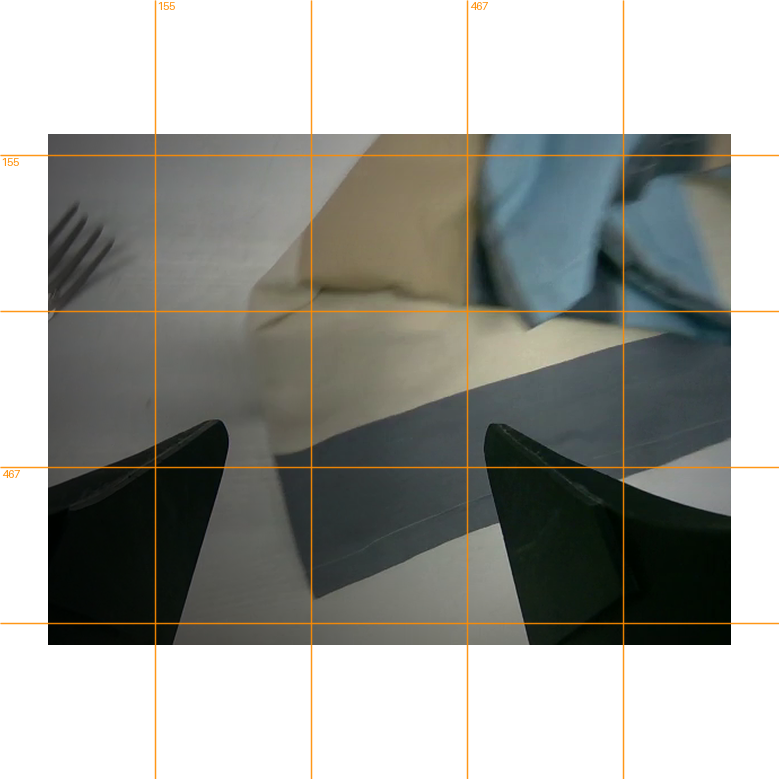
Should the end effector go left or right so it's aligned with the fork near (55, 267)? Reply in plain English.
Relative to the end effector, the fork near (55, 267) falls on the left.
